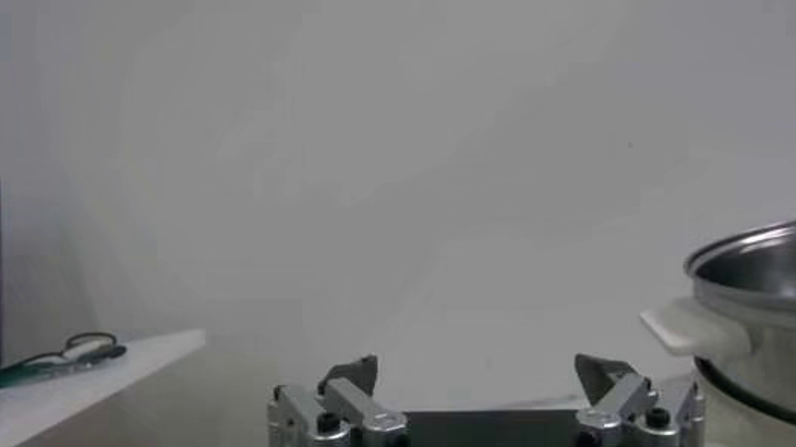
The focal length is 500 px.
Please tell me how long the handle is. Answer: 65 mm
